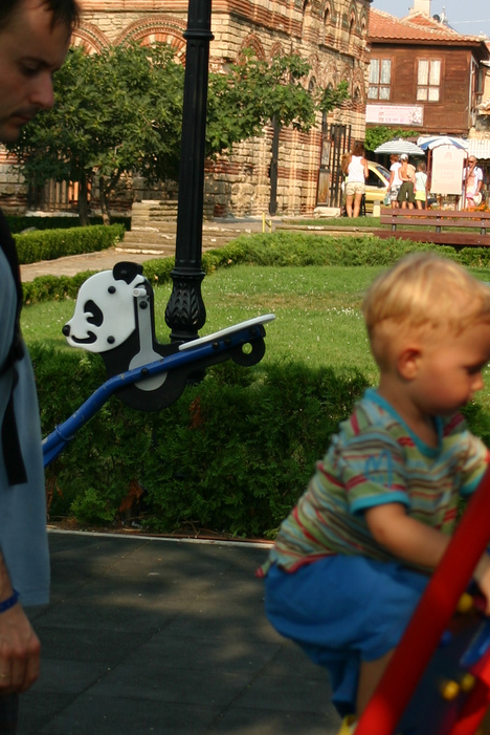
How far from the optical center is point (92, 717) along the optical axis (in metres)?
4.40

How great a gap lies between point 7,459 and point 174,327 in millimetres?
5802

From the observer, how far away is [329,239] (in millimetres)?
28792

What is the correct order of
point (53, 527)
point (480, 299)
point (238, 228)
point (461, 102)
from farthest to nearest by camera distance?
1. point (461, 102)
2. point (238, 228)
3. point (53, 527)
4. point (480, 299)

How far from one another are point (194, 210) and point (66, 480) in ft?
6.36

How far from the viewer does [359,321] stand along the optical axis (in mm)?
16880

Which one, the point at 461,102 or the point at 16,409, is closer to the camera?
the point at 16,409

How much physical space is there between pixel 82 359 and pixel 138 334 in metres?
1.83

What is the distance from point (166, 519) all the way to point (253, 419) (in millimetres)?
658

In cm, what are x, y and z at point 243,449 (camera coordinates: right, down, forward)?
(-1, 41, 708)

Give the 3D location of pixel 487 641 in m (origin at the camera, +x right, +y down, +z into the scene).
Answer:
(0.36, 0.41, 2.13)

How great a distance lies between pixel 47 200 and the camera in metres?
37.8

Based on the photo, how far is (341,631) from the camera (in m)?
2.48

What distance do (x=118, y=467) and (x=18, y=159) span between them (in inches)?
1085

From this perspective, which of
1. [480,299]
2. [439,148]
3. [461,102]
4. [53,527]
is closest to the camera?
[480,299]

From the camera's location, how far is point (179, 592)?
5.89 m

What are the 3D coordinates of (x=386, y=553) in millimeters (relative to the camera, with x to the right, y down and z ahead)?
(246, 322, 2466)

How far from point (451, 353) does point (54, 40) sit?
33.0 inches

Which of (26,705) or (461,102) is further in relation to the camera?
(461,102)

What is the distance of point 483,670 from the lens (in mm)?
2100

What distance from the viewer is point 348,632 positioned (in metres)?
2.47

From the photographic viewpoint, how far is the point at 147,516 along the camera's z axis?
7202 mm

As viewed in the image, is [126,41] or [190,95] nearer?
[190,95]
